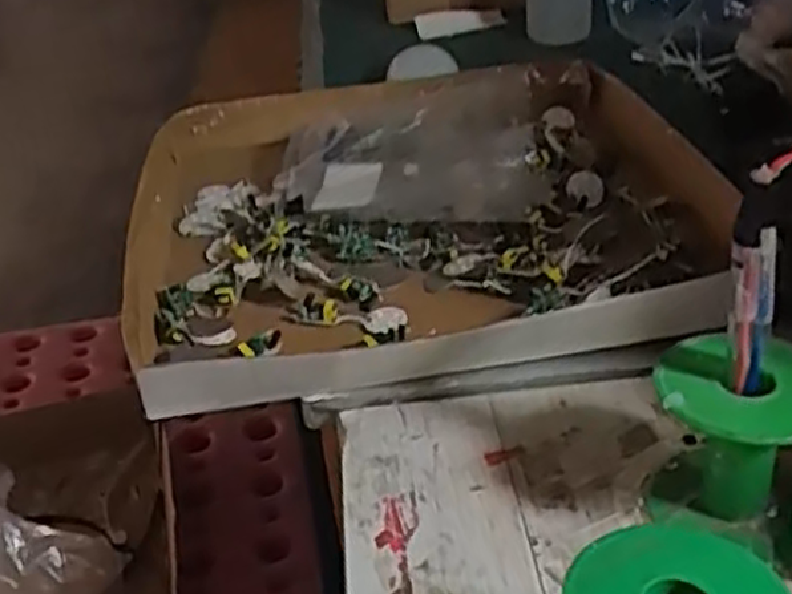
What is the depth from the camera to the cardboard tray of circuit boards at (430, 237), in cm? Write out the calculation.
Opposite edges: (122, 268), (738, 190)
Actual span across the view ≈ 41.8 cm
Span in the image = sqrt((738 - 122)^2 + (268 - 190)^2) = 621 px
Focal length ≈ 960 px
Depth = focal length * actual span / span in the image = 960 * 41.8 / 621 = 64.6 cm
